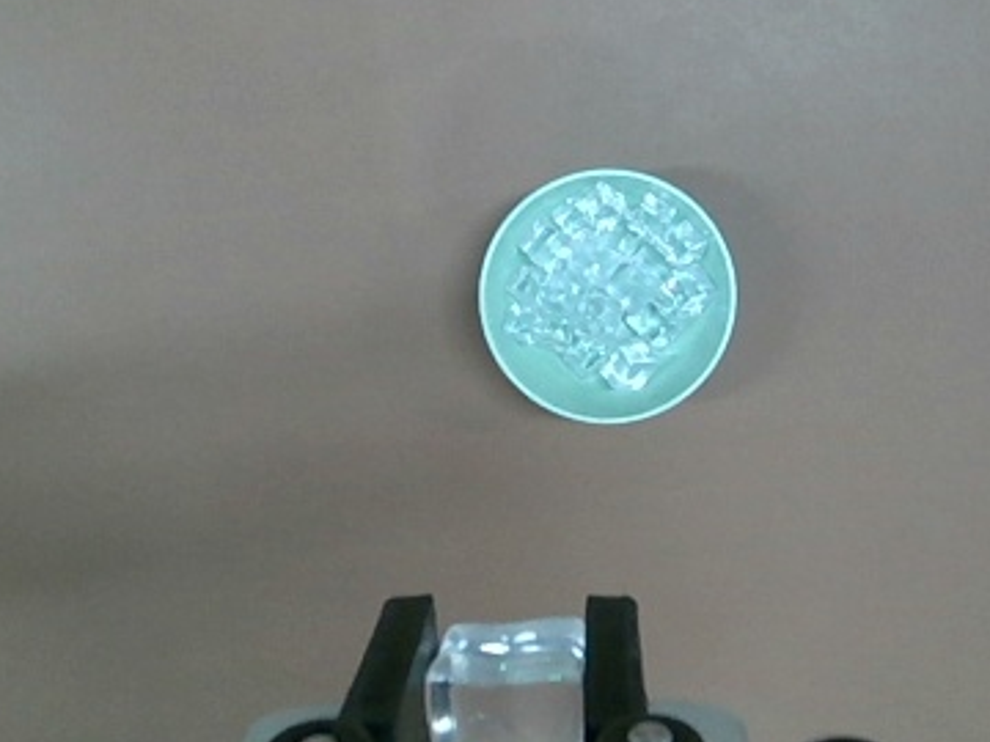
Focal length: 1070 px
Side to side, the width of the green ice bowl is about 13.5 centimeters.
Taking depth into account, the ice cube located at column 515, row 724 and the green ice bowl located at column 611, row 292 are 44.5 centimeters apart.
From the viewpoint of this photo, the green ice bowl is 58.2 centimeters away.
